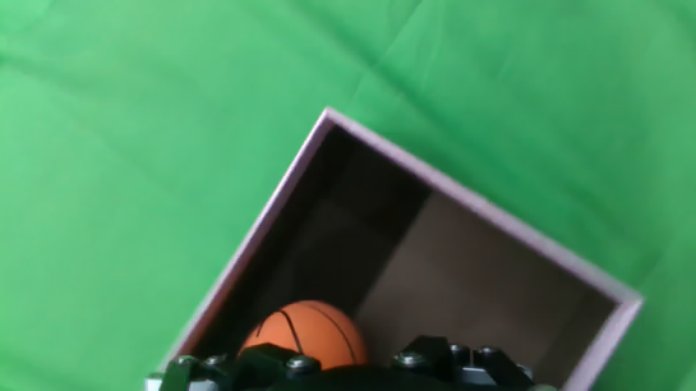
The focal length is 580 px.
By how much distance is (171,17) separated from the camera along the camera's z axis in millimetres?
329

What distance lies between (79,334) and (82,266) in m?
0.036

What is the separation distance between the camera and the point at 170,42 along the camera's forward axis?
327mm

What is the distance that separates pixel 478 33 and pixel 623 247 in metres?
0.134

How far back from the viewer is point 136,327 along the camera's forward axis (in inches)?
12.41

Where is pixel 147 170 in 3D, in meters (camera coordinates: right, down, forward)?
(-0.110, -0.014, 0.323)

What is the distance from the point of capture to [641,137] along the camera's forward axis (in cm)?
29.4

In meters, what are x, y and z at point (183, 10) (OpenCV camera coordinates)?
(-0.093, -0.104, 0.328)

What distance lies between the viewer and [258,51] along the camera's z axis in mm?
321

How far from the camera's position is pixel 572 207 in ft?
0.966

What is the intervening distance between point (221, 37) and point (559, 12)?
18.5 cm

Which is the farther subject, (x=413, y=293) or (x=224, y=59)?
(x=224, y=59)

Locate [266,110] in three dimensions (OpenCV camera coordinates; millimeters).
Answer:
(-45, -47, 318)

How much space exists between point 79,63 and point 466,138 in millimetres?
221

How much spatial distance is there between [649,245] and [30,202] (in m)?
0.332

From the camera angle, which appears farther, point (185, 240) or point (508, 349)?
point (185, 240)

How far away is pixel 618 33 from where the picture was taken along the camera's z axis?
0.300 meters

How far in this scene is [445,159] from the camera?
0.303 m

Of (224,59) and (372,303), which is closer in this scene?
(372,303)

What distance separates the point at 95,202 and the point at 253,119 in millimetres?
99

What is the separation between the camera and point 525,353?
0.948 ft
